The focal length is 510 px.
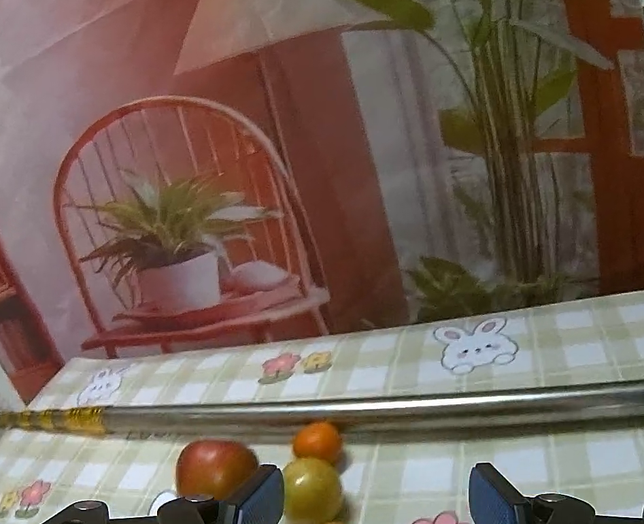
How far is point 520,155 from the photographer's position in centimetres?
61.1

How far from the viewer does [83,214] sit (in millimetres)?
751

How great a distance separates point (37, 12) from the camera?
624mm

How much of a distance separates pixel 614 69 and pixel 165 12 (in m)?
0.58

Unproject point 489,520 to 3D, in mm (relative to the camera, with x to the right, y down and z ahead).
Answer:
(38, 58, 100)

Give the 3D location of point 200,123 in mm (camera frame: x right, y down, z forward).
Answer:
(-167, -192, 668)

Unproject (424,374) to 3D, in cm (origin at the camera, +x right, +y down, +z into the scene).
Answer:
(9.0, 9.9, 43.6)

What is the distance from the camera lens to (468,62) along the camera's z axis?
22.88 inches

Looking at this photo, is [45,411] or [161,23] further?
[161,23]

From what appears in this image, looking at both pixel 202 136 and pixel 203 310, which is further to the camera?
pixel 203 310

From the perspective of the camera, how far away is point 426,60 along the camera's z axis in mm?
590

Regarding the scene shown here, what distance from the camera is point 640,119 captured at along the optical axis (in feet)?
1.82

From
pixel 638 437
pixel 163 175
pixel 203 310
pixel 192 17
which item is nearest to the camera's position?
pixel 638 437

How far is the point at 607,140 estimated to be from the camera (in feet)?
1.89

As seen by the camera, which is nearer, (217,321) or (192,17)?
(192,17)

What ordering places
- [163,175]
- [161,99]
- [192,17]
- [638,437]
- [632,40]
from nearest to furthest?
[638,437]
[632,40]
[192,17]
[161,99]
[163,175]

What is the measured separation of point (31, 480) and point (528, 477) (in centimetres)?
49.4

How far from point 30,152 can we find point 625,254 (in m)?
0.91

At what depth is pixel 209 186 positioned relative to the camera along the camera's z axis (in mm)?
706

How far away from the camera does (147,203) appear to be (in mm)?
730

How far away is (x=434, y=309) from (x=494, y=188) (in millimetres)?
200

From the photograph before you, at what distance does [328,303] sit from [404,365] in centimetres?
30.8

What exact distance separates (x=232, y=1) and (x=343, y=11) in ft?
0.47
